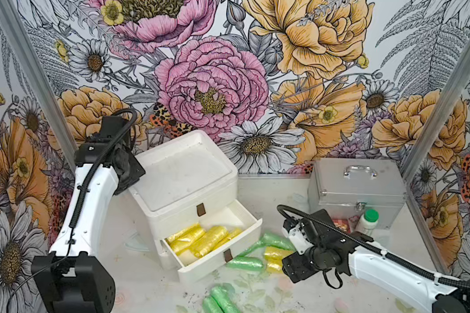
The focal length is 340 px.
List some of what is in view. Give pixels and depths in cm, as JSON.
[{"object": "white middle drawer", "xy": [189, 250], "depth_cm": 91.9}, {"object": "white drawer cabinet", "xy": [194, 178], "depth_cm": 89.4}, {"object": "white bottle green cap", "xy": [369, 220], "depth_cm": 100.0}, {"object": "silver metal case", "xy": [336, 193], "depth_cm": 100.2}]
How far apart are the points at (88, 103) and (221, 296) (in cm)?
71.3
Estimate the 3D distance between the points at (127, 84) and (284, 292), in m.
0.759
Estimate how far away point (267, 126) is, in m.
1.119
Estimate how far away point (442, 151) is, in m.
1.082
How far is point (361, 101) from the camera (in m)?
1.049
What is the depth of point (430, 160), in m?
1.144
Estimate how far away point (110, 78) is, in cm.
98.5
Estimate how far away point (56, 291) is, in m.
0.511
